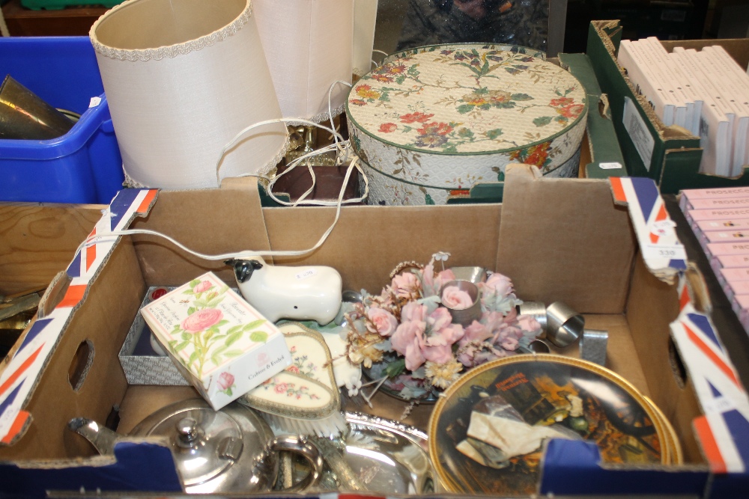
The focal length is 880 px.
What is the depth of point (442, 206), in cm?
101.7
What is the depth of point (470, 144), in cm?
101.6
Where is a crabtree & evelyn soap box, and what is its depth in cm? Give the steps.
Location: (217, 338)
Endpoints: (160, 298), (270, 377)
Apparent size = sqrt((270 - 160)**2 + (377 - 298)**2) = 135 px
Physical size ~ 14.5 cm
Depth = focal length * physical size / apparent size = 880 * 14.5 / 135 = 94.5 cm
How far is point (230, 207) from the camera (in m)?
1.037
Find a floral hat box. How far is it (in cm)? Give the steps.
Location: (463, 120)
Endpoints: (350, 135), (586, 102)
Apparent size = sqrt((586 - 350)**2 + (135 - 102)**2) = 238 px
Physical size ~ 29.1 cm
Depth = focal length * physical size / apparent size = 880 * 29.1 / 238 = 107.6 cm
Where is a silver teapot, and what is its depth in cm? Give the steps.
Location: (213, 446)
Endpoints: (70, 421), (321, 466)
Apparent size = sqrt((321 - 70)**2 + (466 - 421)**2) = 255 px
Physical size ~ 25.7 cm
Depth = focal length * physical size / apparent size = 880 * 25.7 / 255 = 88.7 cm
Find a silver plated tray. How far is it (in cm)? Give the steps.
Location: (384, 457)
Endpoints: (333, 444), (434, 469)
Apparent size = sqrt((434 - 333)**2 + (469 - 444)**2) = 104 px
Physical size ~ 10.8 cm
Depth = focal length * physical size / apparent size = 880 * 10.8 / 104 = 91.4 cm
